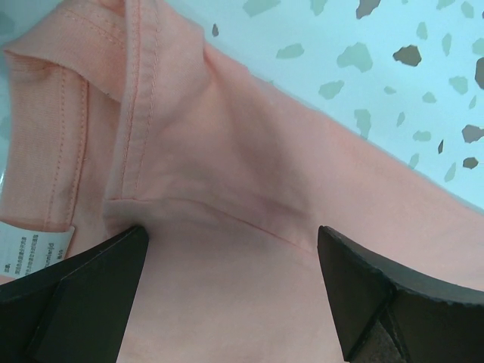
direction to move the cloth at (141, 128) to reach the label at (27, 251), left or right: left
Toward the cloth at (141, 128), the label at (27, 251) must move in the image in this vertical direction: up.
